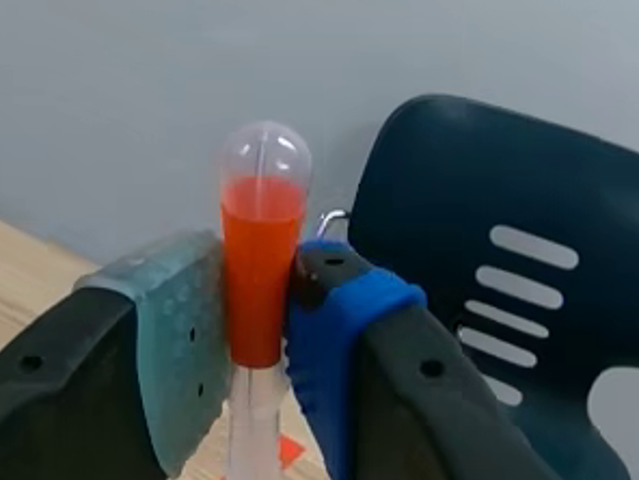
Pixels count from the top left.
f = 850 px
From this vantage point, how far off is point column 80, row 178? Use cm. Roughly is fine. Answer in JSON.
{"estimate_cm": 109}
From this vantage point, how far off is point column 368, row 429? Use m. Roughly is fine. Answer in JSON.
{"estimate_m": 0.09}
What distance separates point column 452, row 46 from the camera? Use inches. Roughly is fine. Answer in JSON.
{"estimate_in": 42}
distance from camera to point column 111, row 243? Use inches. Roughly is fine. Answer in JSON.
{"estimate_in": 45}
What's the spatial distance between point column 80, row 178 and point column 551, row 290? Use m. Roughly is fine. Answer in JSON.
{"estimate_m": 0.61}
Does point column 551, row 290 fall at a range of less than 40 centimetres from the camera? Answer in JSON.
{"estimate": false}
